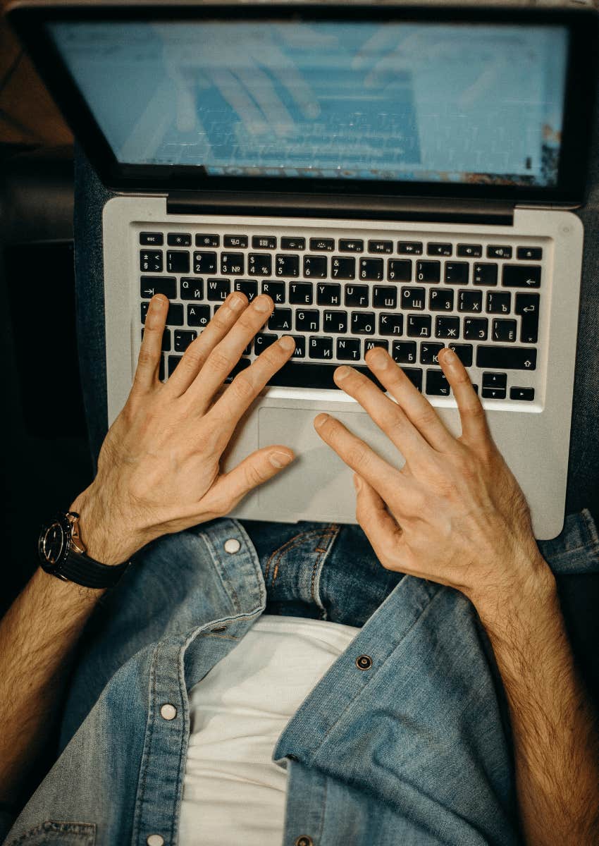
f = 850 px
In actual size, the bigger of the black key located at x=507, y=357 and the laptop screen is the laptop screen.
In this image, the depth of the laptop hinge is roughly 56.5 centimetres.
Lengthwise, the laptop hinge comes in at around 23.0 centimetres.
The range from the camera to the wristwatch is 61.5 centimetres.
